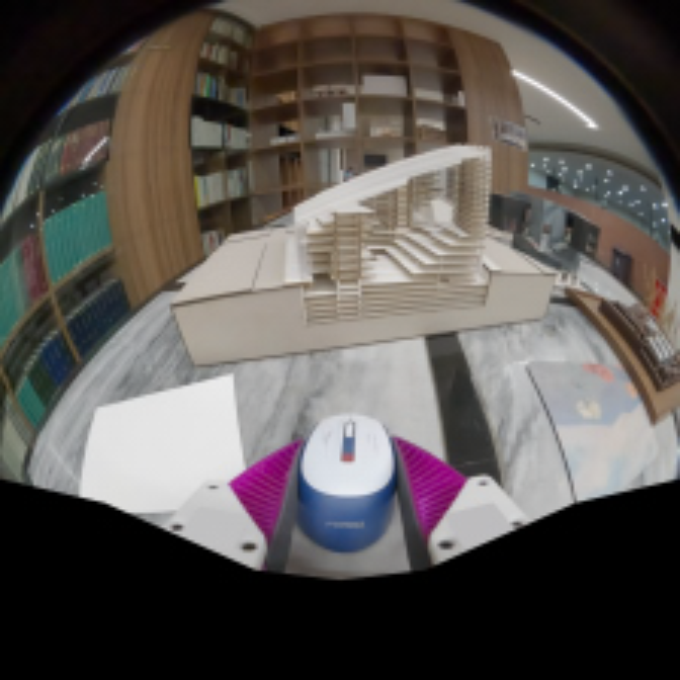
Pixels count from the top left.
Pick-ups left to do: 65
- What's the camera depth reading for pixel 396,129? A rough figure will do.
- ~89 inches
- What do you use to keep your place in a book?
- A bookmark
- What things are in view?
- Computer mouse, white sheet, architectural model, bookshelves, books, marble table
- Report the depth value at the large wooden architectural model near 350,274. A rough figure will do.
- ~10 inches
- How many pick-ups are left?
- There are 65 pick-ups left.
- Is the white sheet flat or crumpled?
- The white sheet is lying flat.
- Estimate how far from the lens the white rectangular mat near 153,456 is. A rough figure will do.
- ~7 inches
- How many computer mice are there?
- One
